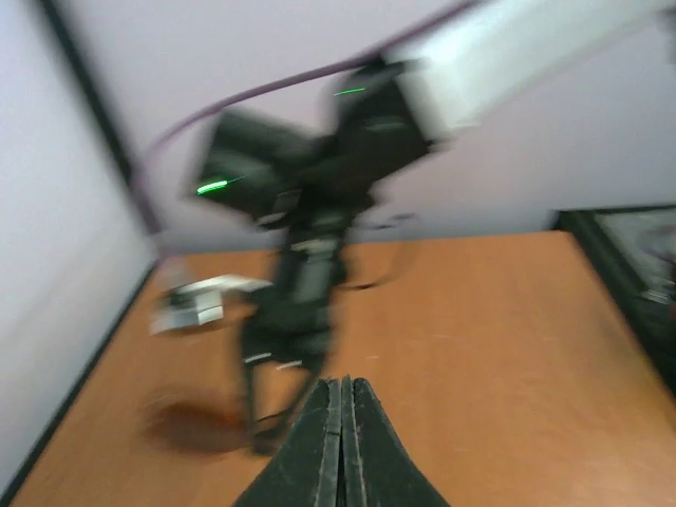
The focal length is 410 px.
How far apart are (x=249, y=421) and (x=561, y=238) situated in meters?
0.594

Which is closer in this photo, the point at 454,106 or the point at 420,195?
the point at 454,106

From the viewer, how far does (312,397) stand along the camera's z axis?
81 millimetres

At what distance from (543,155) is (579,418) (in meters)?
0.410

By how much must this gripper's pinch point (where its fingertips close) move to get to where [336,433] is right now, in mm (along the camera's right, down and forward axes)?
(-1, -4, -23)

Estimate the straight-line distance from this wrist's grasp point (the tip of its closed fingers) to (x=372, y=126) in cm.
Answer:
18.3

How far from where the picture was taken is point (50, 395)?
54.2 cm

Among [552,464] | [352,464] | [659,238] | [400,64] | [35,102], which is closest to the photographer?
[352,464]

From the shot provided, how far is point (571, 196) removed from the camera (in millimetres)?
696

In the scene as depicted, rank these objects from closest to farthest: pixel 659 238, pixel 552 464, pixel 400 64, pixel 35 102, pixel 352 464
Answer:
pixel 352 464, pixel 400 64, pixel 552 464, pixel 35 102, pixel 659 238

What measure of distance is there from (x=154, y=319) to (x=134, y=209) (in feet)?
0.760

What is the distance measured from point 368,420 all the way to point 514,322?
1.724ft

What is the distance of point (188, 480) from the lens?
432 millimetres

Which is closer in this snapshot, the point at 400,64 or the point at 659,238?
the point at 400,64

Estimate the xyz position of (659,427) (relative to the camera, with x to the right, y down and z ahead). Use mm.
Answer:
(327, 173, 412)

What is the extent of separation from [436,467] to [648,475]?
191 mm

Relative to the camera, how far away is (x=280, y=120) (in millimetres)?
655

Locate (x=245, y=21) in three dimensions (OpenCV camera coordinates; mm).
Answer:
(-124, -326, 573)

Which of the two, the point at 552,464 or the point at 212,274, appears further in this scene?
the point at 212,274

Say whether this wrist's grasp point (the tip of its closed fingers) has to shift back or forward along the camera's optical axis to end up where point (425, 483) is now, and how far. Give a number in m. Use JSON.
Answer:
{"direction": "back", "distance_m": 0.040}

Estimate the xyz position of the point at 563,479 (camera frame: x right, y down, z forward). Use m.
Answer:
(0.216, 0.212, 0.386)

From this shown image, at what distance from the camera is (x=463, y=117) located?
0.245 m

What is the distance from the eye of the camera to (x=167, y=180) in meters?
0.734

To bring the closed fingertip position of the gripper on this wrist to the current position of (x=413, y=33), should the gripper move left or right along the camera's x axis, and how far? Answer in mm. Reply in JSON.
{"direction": "right", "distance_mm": 50}

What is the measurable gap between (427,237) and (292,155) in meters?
0.533

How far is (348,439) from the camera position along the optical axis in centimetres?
7.1

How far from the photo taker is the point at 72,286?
59.5 centimetres
